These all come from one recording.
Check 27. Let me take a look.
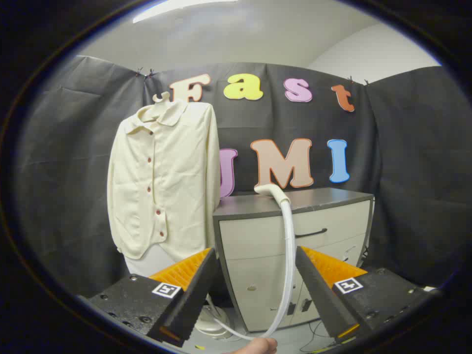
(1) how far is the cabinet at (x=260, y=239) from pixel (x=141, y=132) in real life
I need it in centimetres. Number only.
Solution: 56.1
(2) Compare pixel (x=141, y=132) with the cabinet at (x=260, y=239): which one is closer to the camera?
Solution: cabinet at (x=260, y=239)
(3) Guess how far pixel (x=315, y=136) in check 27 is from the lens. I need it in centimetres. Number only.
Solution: 85.4
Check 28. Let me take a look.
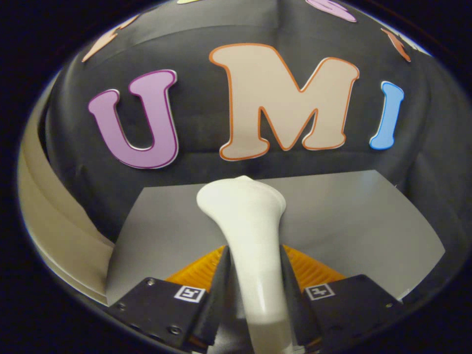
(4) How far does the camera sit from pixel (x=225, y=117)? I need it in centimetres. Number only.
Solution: 33.5
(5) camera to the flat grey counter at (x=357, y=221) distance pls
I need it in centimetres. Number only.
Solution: 17.9
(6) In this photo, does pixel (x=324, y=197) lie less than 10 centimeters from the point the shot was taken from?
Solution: nope
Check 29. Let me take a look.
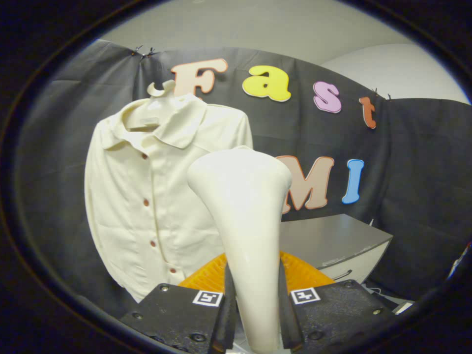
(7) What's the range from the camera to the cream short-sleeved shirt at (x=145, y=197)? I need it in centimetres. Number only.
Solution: 28.7
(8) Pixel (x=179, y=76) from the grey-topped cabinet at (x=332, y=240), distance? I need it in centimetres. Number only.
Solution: 98.6
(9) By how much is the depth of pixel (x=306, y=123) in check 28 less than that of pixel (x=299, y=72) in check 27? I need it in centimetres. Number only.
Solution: 49.4
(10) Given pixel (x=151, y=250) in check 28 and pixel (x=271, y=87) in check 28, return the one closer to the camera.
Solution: pixel (x=151, y=250) in check 28
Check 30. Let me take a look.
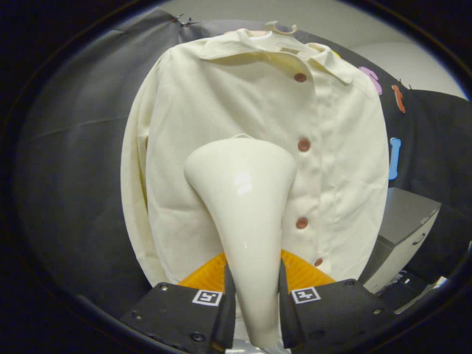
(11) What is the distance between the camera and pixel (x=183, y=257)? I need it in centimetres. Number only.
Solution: 17.4
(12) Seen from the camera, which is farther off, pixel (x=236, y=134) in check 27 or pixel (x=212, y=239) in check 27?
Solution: pixel (x=236, y=134) in check 27
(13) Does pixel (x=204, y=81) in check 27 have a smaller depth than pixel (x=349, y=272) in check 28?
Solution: nope
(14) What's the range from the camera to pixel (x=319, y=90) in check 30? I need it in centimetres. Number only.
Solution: 15.7
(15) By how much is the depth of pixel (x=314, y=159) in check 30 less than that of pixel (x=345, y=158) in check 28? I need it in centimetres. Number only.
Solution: 25.7
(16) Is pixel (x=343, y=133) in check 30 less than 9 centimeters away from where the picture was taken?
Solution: nope
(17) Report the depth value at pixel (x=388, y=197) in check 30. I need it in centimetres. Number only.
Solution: 39.6
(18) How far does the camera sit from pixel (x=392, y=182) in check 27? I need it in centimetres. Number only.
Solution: 75.8
